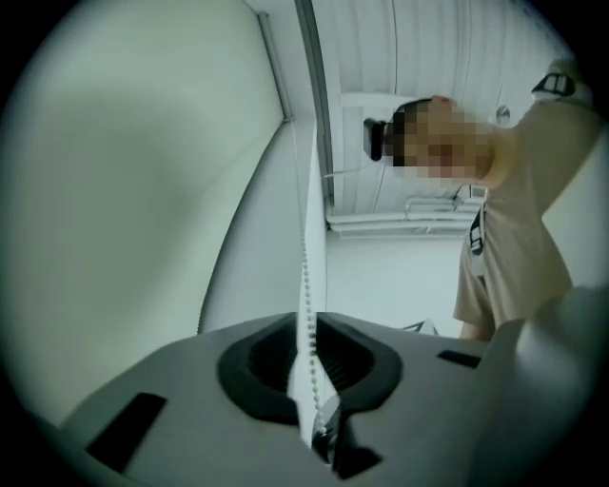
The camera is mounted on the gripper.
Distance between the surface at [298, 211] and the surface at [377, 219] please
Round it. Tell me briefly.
1.6m
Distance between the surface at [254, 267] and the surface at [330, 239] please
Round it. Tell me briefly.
1.9m
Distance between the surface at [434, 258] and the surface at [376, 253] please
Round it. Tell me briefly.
0.9m
